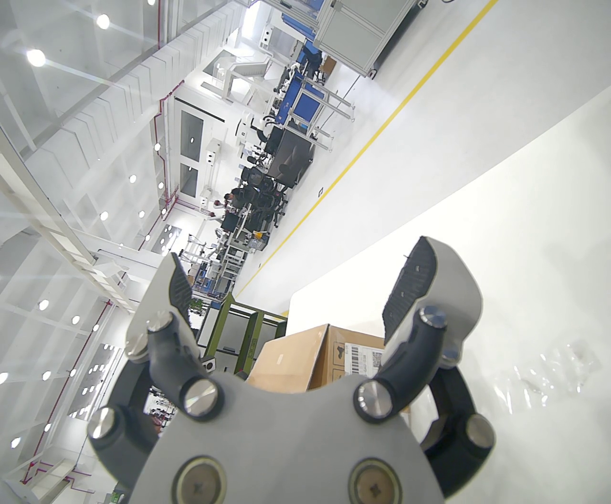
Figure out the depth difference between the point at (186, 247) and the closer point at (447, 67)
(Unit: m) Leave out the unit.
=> 4.00
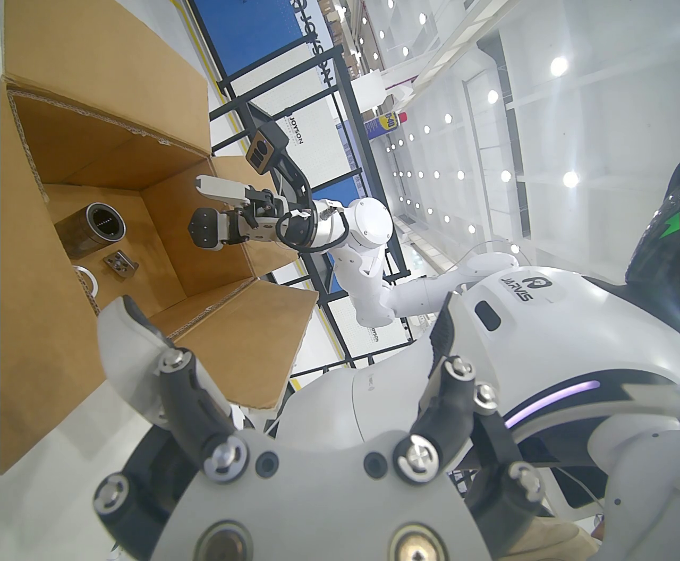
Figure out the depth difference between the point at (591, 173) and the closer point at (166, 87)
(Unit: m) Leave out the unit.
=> 3.04
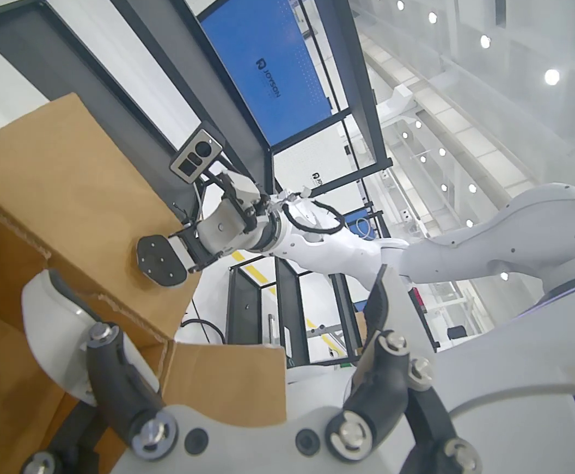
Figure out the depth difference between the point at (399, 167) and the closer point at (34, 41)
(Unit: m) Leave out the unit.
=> 5.10
